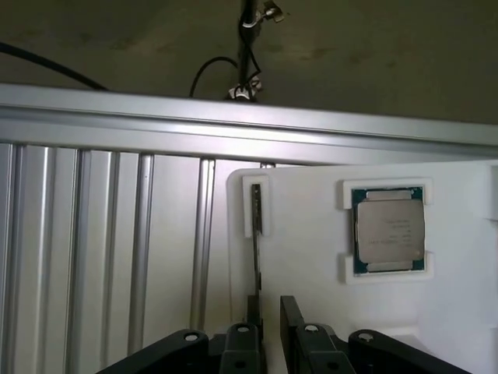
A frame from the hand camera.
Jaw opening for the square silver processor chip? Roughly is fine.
approximately 4 cm
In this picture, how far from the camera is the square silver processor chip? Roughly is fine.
approximately 19 cm
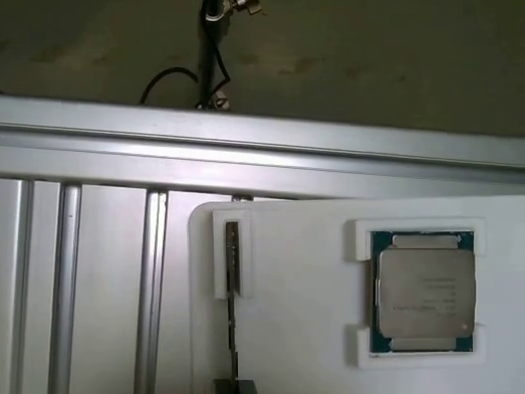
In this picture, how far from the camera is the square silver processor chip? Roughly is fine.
approximately 16 cm
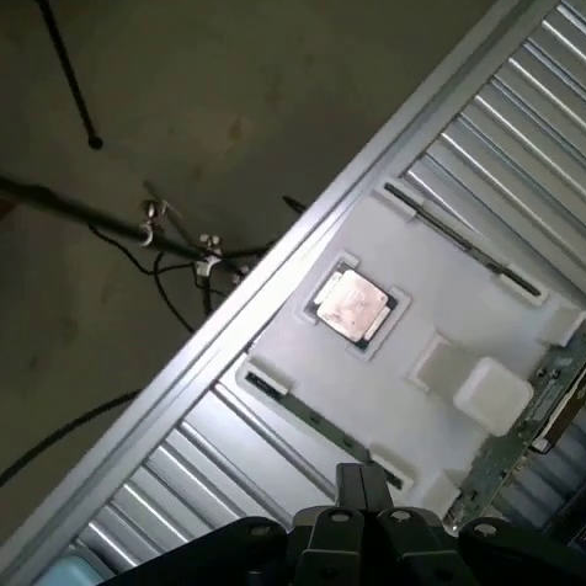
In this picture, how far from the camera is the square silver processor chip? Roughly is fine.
approximately 35 cm
